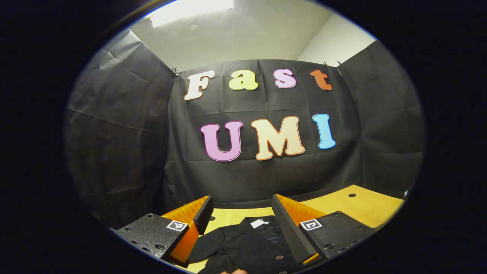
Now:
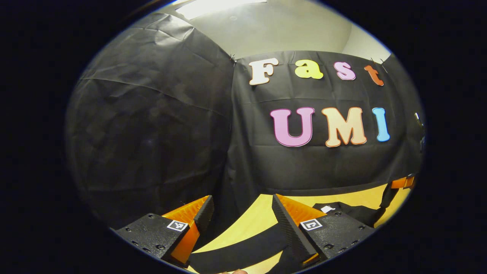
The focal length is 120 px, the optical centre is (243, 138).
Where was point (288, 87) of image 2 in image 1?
[218, 101]
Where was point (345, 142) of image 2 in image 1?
[278, 154]
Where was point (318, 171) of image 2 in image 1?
[253, 185]
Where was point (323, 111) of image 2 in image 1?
[253, 123]
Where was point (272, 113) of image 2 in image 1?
[202, 129]
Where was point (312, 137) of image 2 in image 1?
[242, 151]
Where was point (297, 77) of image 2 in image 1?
[230, 89]
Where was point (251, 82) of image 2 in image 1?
[185, 97]
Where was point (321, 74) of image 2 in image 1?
[256, 85]
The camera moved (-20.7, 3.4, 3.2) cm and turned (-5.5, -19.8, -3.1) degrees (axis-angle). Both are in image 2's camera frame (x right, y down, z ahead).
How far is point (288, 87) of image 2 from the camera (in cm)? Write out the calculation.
In image 1: (218, 101)
Lens distortion: too large to triangulate
Estimated depth ≈ 78.4 cm
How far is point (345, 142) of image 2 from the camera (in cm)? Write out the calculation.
In image 1: (278, 154)
Lens distortion: too large to triangulate
Estimated depth ≈ 58.9 cm
